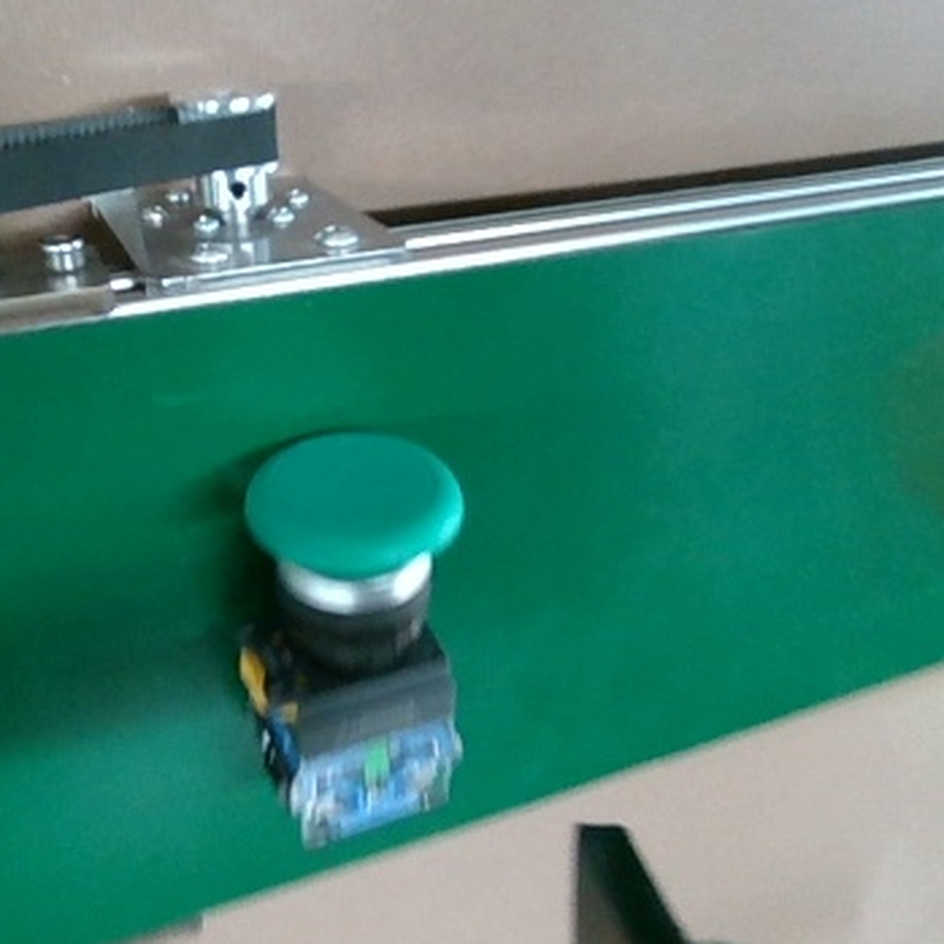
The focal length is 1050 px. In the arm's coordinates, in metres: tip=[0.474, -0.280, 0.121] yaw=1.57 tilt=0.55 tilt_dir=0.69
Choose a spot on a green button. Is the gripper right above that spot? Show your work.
Green button: pixel (347, 626)
Where the gripper would land: (196, 652)
Error right in the picture ≈ 0.025 m
Error up in the picture ≈ 0.012 m
Picture right, in the arm's axes = (cos(yaw), sin(yaw)) = (cos(1.57), sin(1.57)) = (0.001, 1.000)
Picture up, in the arm's axes = (-sin(yaw), cos(yaw)) = (-1.000, 0.001)
Move = error right × picture right + error up × picture up = 0.025 × (0.001, 1.000) + 0.012 × (-1.000, 0.001) = (-0.012, 0.025) m
Target = tip + move = (0.474, -0.280) + (-0.012, 0.025) = (0.462, -0.255) m
Length of the move = √((-0.012)² + 0.025²) = 0.028 m
Lined up (within 0.02 m)? 0.028 ≥ 0.02, so no
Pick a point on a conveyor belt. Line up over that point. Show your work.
Conveyor belt: pixel (774, 453)
Where the gripper would land: (196, 652)
Error right in the picture ≈ 0.140 m
Error up in the picture ≈ 0.016 m
Picture right, in the arm's axes = (cos(yaw), sin(yaw)) = (cos(1.57), sin(1.57)) = (0.001, 1.000)
Picture up, in the arm's axes = (-sin(yaw), cos(yaw)) = (-1.000, 0.001)
Move = error right × picture right + error up × picture up = 0.140 × (0.001, 1.000) + 0.016 × (-1.000, 0.001) = (-0.016, 0.140) m
Target = tip + move = (0.474, -0.280) + (-0.016, 0.140) = (0.458, -0.140) m
Length of the move = √((-0.016)² + 0.140²) = 0.141 m
Lined up already (within 0.02 m)? 0.141 ≥ 0.02, so no
